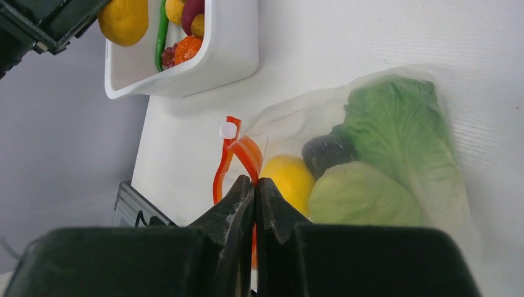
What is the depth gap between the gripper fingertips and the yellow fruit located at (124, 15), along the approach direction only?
About 8.8 inches, forward only.
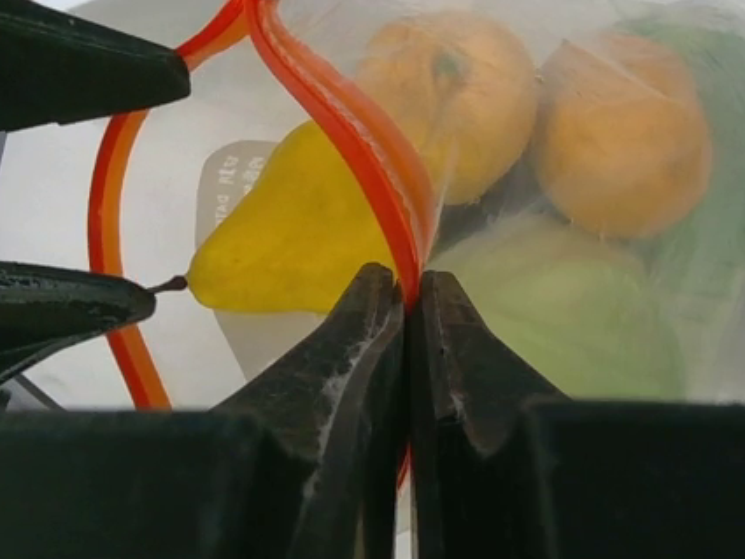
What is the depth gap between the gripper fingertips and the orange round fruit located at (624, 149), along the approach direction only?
About 4.6 inches, forward only.
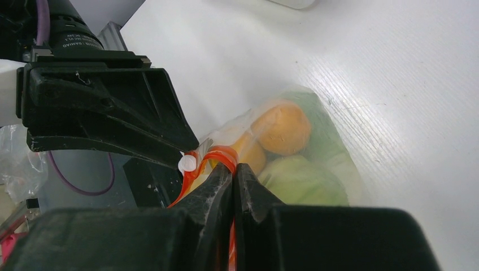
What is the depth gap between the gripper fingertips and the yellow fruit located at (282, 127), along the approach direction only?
About 3.0 inches, forward only.
